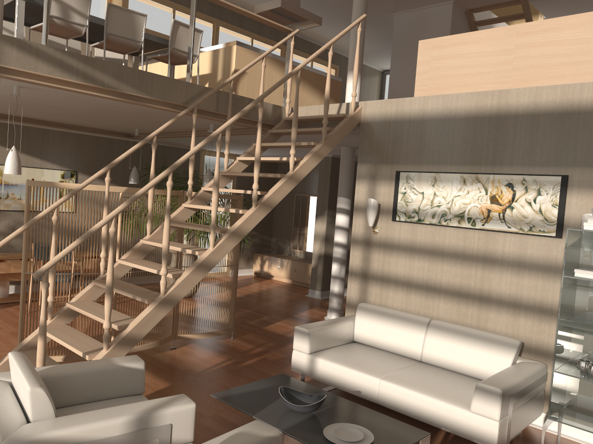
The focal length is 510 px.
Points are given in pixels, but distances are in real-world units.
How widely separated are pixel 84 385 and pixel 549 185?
3.61 metres

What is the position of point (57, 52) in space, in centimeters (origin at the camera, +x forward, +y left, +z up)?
(406, 189, 134)

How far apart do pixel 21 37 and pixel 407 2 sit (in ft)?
20.3

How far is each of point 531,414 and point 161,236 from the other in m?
3.36

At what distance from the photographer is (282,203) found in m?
10.7

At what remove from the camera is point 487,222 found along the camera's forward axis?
4359 millimetres

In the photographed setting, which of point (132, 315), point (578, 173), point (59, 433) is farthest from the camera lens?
point (132, 315)

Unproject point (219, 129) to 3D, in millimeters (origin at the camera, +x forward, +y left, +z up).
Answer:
(3990, 601, 718)

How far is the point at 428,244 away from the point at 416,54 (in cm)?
532

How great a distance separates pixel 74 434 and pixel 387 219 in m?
3.49

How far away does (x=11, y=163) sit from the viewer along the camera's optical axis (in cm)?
462

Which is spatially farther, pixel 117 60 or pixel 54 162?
pixel 54 162

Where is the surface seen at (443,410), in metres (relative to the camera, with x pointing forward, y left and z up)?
(3.43, -0.98, -1.26)

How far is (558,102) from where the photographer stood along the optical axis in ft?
13.2

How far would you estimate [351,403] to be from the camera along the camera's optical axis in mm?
3480

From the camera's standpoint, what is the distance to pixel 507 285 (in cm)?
425

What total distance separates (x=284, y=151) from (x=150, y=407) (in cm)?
636

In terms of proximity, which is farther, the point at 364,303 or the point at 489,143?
the point at 364,303

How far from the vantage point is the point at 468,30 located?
29.6ft

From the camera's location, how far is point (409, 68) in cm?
905

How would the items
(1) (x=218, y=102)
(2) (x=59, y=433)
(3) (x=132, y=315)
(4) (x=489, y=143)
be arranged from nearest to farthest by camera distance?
(2) (x=59, y=433) → (4) (x=489, y=143) → (1) (x=218, y=102) → (3) (x=132, y=315)

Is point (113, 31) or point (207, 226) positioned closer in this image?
point (207, 226)

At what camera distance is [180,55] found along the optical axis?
5.78 metres
